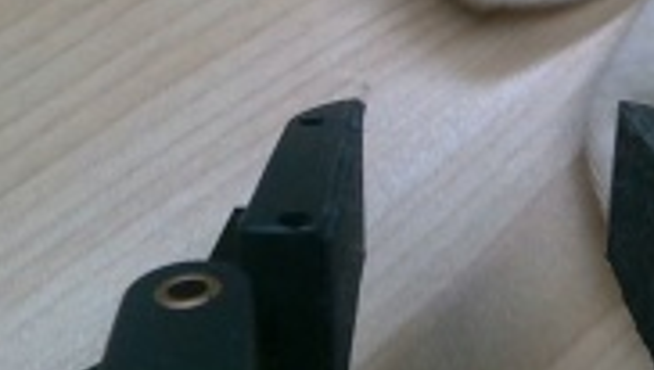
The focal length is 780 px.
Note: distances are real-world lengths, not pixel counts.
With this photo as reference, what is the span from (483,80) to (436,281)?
4.2cm

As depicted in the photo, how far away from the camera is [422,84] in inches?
5.93

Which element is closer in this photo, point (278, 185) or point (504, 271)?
point (278, 185)

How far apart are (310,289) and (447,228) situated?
0.213 feet

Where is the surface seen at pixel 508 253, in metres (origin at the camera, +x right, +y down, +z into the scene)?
(0.032, 0.012, 0.134)

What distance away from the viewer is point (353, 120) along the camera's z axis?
0.099 metres

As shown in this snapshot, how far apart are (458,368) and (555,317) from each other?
18 millimetres

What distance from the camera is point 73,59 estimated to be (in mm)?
160

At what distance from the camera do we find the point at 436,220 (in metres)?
0.138

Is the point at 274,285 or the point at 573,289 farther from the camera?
the point at 573,289

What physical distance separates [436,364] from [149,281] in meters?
0.066

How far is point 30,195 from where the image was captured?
0.147 meters

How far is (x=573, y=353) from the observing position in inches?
4.94

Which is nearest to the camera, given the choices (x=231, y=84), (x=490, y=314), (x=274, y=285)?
(x=274, y=285)

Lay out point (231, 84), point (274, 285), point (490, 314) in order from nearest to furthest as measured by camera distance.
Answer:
1. point (274, 285)
2. point (490, 314)
3. point (231, 84)

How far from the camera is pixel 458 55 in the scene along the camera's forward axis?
0.501ft

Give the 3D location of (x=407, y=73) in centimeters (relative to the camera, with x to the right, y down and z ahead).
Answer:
(1.6, -2.2, 15.2)

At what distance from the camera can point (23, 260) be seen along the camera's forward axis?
0.142 m

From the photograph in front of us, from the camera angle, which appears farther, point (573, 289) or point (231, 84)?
point (231, 84)

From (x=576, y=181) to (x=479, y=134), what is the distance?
0.020 metres

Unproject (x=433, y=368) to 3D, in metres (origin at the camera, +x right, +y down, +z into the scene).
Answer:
(0.017, 0.029, 0.127)

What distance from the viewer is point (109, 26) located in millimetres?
163
